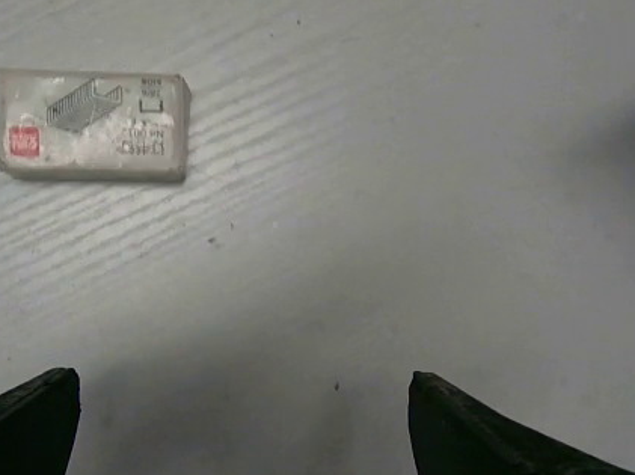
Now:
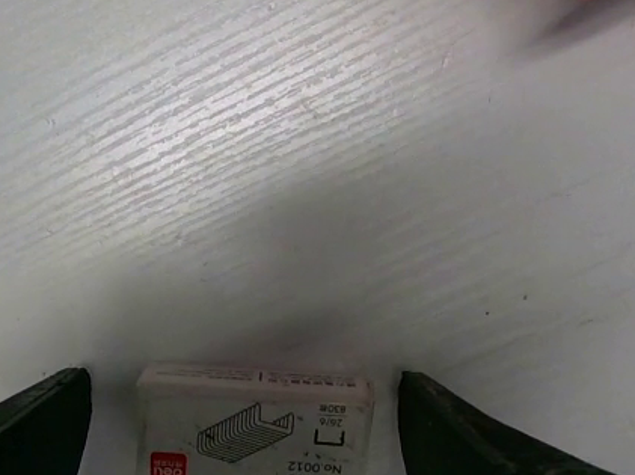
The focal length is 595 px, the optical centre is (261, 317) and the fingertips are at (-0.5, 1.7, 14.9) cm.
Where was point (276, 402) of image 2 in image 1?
[107, 77]
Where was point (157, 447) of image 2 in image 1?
[14, 121]
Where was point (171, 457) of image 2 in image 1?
[26, 131]
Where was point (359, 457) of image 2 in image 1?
[177, 125]
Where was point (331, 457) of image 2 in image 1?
[154, 123]
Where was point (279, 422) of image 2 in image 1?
[111, 95]
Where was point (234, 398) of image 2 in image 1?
[74, 77]
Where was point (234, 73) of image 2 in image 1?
out of view
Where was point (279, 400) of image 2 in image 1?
[109, 76]
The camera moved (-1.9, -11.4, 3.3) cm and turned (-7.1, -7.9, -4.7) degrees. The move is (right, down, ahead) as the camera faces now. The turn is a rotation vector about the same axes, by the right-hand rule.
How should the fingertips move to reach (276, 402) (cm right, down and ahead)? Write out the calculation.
Same point in image 1: (107, 77)
Lens distortion: small
Without the rotation = (107, 77) rotated by (7.1, 7.9, 4.7) degrees = (209, -16)
Parallax in y = -16 - 402 = -418 px
Pixels from centre = -16 - 317 = -333 px
Depth = (focal length * move down - pixels from centre * move ahead) / parallax = (595 * (-11.4) - (-333) * 3.3) / (-418) = (-6783 - (-1098.9)) / (-418) = -5684.1 / (-418) = 13.6 cm
Right of the camera = (x - centre x) * depth / focal length = (276 - 261) * 13.6 / 595 = 0.3 cm
Down from the camera = (y - centre y) * depth / focal length = (402 - 317) * 13.6 / 595 = 1.9 cm
Offset = (right, down, depth) - fingertips = (0.3, 1.9, 13.6) - (-0.5, 1.7, 14.9) = (0.8, 0.2, -1.3) cm
Between the fingers? yes
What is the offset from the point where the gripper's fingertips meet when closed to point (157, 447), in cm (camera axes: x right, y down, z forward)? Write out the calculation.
Same point in image 1: (14, 121)
Lens distortion: small
Without the rotation = (14, 121) rotated by (7.1, 7.9, 4.7) degrees = (115, 30)
Parallax in y = 30 - 447 = -417 px
Pixels from centre = 30 - 317 = -287 px
Depth = (focal length * move down - pixels from centre * move ahead) / parallax = (595 * (-11.4) - (-287) * 3.3) / (-417) = (-6783 - (-947.1)) / (-417) = -5835.9 / (-417) = 14.0 cm
Right of the camera = (x - centre x) * depth / focal length = (157 - 261) * 14.0 / 595 = -2.4 cm
Down from the camera = (y - centre y) * depth / focal length = (447 - 317) * 14.0 / 595 = 3.1 cm
Offset = (right, down, depth) - fingertips = (-2.4, 3.1, 14.0) - (-0.5, 1.7, 14.9) = (-1.9, 1.4, -0.9) cm
Between the fingers? yes
